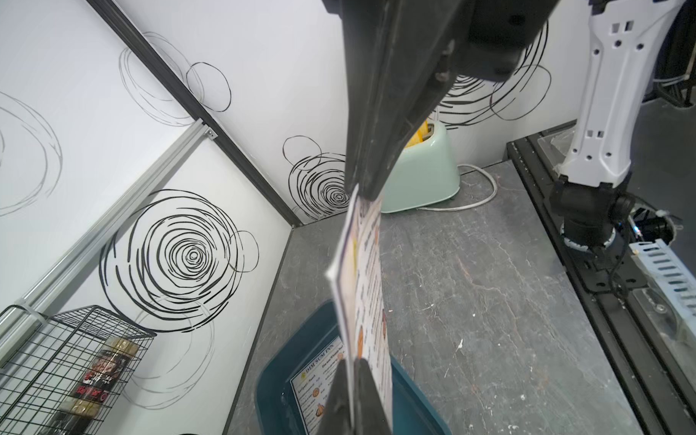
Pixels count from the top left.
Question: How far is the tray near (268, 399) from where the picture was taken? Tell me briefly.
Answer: Maybe 19.9 in.

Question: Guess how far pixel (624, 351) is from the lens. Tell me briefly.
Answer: Close to 13.1 in.

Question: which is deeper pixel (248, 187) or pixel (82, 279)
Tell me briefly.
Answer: Pixel (248, 187).

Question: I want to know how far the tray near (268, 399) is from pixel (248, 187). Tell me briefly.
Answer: It comes to 22.5 in.

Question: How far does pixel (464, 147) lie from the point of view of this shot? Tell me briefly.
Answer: I'd estimate 27.2 in.

